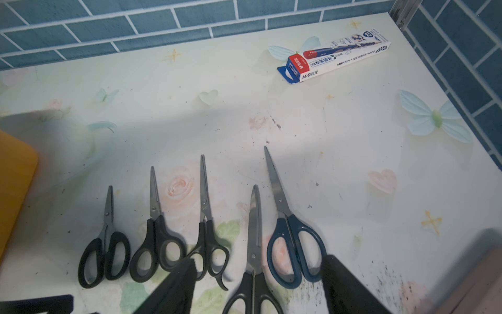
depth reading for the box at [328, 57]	13 inches
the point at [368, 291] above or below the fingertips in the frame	Below
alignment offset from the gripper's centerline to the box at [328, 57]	Right: 5 inches, up: 4 inches
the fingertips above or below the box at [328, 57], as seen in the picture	Below
